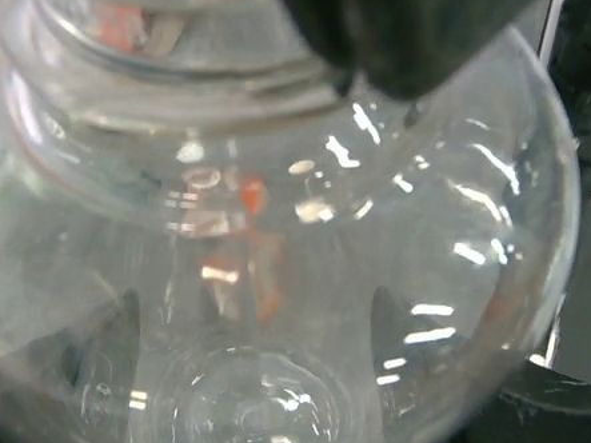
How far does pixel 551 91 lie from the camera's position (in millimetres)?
524

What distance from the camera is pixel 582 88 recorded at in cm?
50.8

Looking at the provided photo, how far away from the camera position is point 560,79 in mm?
516

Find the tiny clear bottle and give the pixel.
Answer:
(230, 302)

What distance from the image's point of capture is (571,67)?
0.495 meters

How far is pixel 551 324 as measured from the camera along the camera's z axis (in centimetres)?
45.4
